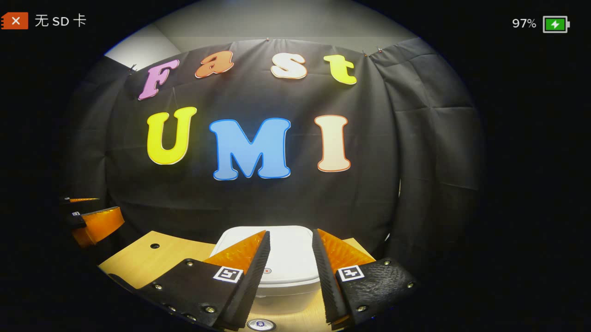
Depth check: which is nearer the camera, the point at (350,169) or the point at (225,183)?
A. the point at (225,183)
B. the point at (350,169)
A
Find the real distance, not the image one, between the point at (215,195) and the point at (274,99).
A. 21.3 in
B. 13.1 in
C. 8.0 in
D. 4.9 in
A
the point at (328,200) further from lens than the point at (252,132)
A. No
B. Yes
B
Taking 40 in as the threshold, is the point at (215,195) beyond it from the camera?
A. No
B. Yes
A
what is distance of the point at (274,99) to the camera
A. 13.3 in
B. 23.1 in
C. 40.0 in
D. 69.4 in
B
